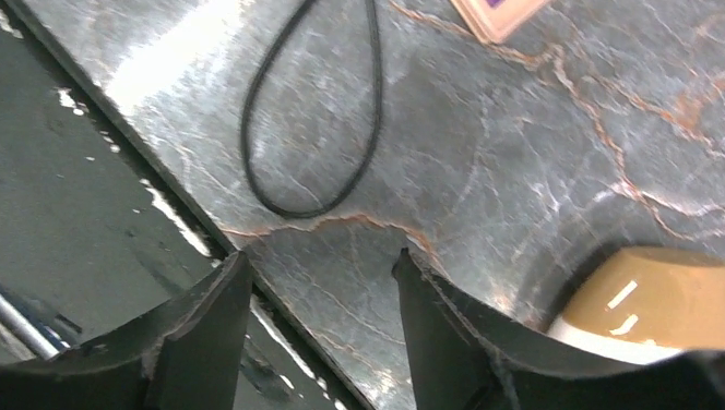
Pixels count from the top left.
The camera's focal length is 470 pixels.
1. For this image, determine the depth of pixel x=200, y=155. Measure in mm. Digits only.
138
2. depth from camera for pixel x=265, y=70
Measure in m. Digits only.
0.134
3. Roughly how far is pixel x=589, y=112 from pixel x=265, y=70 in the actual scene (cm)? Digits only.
9.7
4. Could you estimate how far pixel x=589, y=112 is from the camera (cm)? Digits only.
14.6
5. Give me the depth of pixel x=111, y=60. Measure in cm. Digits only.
12.9
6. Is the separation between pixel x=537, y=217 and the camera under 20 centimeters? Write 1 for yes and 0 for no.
1
